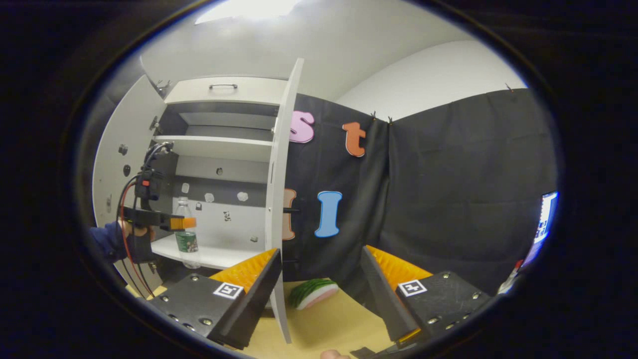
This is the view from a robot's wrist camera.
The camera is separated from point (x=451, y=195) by 62.9 centimeters.
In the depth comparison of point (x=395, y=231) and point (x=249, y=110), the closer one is point (x=249, y=110).
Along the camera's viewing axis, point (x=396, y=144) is 101.2 centimeters out.
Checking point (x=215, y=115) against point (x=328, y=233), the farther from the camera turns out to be point (x=328, y=233).
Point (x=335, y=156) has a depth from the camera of 91.1 centimeters.
